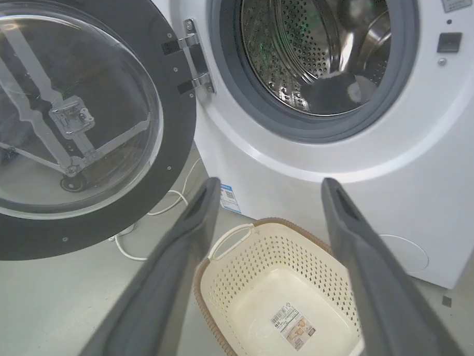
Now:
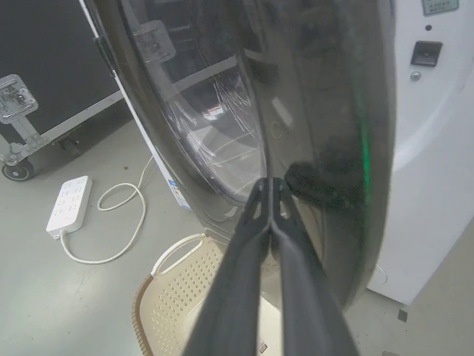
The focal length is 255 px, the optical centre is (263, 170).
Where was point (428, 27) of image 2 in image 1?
[449, 21]
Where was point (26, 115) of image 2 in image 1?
[84, 132]
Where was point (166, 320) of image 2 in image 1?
[219, 304]
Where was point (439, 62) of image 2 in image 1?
[461, 48]
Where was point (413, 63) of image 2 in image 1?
[438, 51]
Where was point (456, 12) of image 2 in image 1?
[470, 7]
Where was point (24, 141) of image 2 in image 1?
[82, 155]
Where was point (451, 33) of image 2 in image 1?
[468, 24]
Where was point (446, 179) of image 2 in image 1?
out of view
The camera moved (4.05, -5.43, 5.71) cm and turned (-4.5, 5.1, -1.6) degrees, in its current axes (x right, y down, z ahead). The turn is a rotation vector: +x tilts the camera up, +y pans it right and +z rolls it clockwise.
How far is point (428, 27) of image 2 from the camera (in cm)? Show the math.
In image 1: (449, 21)
Lens distortion: too large to triangulate
Depth by eye ≈ 21.8 cm
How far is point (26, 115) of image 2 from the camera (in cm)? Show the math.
In image 1: (84, 132)
Lens distortion: too large to triangulate
Depth by eye ≈ 83.6 cm
